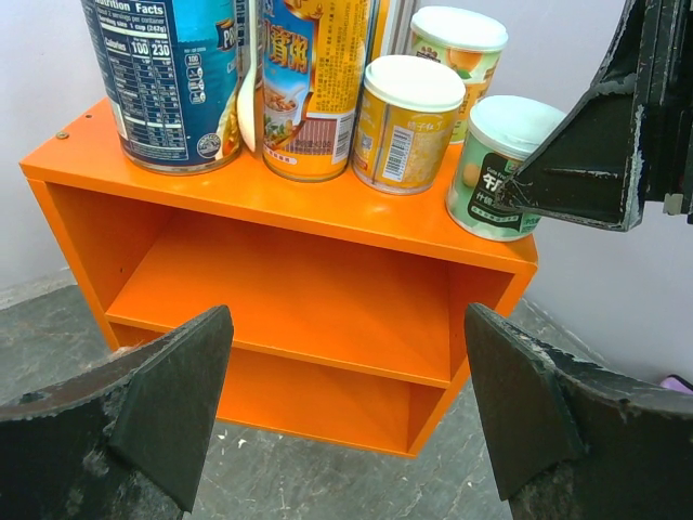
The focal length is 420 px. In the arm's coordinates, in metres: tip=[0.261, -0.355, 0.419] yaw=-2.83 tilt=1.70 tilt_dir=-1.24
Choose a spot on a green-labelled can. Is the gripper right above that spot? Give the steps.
Green-labelled can: pixel (509, 125)
Where the gripper would land: (303, 509)
Gap right in the image ≈ 0.092 m
Gap up in the image ≈ 0.135 m
Image right, in the arm's axes = (cos(yaw), sin(yaw)) = (cos(-2.83), sin(-2.83)) = (-0.952, -0.307)
Image up, in the arm's axes = (-sin(yaw), cos(yaw)) = (0.307, -0.952)
Move = gap right × image right + gap up × image up = 0.092 × (-0.952, -0.307) + 0.135 × (0.307, -0.952) = (-0.046, -0.157) m
Goal = tip + move = (0.261, -0.355) + (-0.046, -0.157) = (0.215, -0.512) m
Distance to move = √((-0.046)² + (-0.157)²) = 0.164 m
Lined up (within 0.02 m)? 0.164 ≥ 0.02, so no
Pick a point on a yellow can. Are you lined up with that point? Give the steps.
Yellow can: pixel (413, 94)
Where the gripper would land: (303, 509)
Gap right in the image ≈ 0.036 m
Gap up in the image ≈ 0.155 m
Image right, in the arm's axes = (cos(yaw), sin(yaw)) = (cos(-2.83), sin(-2.83)) = (-0.952, -0.307)
Image up, in the arm's axes = (-sin(yaw), cos(yaw)) = (0.307, -0.952)
Move = gap right × image right + gap up × image up = 0.036 × (-0.952, -0.307) + 0.155 × (0.307, -0.952) = (0.013, -0.159) m
Goal = tip + move = (0.261, -0.355) + (0.013, -0.159) = (0.274, -0.514) m
Distance to move = √(0.013² + (-0.159)²) = 0.160 m
Lined up (within 0.02 m)? 0.160 ≥ 0.02, so no
